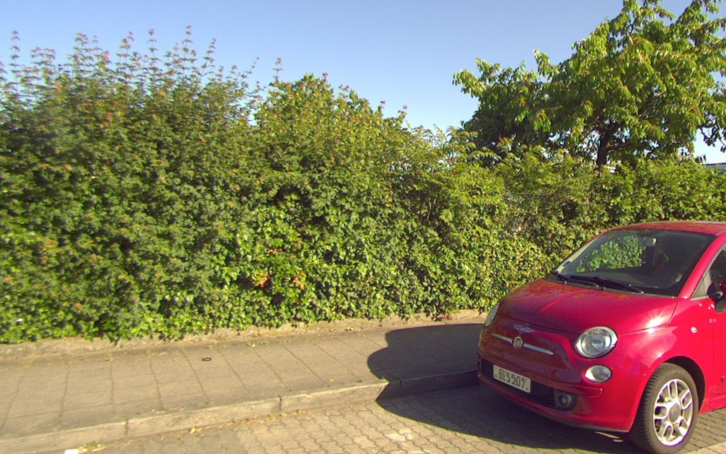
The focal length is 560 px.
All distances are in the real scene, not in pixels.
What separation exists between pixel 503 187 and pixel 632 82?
3.34m

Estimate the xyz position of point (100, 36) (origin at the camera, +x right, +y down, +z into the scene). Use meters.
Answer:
(-2.56, -1.80, 5.85)

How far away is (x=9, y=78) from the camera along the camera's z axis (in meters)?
5.56

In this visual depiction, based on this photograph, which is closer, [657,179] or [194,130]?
[194,130]

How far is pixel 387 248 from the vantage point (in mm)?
6867

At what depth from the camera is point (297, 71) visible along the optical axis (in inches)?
269

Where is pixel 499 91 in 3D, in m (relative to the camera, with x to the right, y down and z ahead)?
(2.68, -2.56, 10.75)

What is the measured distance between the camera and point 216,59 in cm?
650

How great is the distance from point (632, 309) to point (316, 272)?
366cm

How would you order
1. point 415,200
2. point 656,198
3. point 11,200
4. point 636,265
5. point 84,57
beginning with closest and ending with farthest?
point 636,265 → point 11,200 → point 84,57 → point 415,200 → point 656,198

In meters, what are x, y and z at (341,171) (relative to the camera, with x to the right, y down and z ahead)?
(-0.22, -0.60, 6.38)

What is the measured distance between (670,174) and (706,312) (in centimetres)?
603

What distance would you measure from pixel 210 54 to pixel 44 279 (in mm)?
2640

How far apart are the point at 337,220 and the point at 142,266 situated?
2006mm

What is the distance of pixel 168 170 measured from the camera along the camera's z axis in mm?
5673

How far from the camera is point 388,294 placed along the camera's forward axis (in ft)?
22.3

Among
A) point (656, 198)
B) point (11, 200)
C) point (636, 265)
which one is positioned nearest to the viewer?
point (636, 265)

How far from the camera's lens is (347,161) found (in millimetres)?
6556

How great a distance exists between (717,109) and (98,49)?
892 cm

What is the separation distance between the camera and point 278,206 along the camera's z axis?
6285 millimetres

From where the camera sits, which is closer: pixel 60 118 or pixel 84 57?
pixel 60 118

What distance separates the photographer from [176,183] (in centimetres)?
568

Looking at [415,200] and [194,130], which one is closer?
[194,130]
